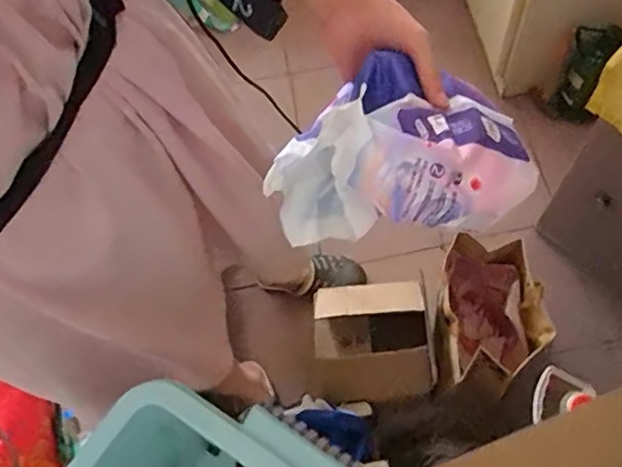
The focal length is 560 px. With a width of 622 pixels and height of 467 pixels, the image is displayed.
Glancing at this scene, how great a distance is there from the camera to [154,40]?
45.0 cm

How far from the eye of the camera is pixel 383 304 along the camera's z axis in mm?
1094

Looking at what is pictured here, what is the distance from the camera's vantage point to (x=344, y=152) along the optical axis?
0.414 metres

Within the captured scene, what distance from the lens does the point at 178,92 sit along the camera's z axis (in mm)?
477

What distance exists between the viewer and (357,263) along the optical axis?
1.388m

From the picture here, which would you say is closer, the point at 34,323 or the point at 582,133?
the point at 34,323

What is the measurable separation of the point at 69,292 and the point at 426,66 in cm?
33.4

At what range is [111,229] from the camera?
462 mm

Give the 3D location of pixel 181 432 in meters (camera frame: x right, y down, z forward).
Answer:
(-0.141, 0.222, 0.676)

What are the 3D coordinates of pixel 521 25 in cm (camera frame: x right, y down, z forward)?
(54.6, -54.1, 135.1)

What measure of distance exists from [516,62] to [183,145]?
1.226 m

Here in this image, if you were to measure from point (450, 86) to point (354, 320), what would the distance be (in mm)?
710

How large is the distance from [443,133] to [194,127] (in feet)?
0.733

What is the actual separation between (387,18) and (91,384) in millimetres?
463

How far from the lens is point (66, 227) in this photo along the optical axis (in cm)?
42.3

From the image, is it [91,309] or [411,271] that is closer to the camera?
[91,309]

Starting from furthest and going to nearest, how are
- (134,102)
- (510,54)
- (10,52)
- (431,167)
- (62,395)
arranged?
1. (510,54)
2. (62,395)
3. (134,102)
4. (431,167)
5. (10,52)

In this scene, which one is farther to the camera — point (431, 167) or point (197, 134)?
point (197, 134)

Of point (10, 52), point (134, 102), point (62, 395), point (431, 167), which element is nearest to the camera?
point (10, 52)

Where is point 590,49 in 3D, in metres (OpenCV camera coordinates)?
(0.661, -0.434, 1.216)

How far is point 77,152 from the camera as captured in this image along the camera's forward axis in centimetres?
40.3

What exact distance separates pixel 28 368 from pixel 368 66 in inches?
16.20

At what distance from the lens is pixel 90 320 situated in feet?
1.653
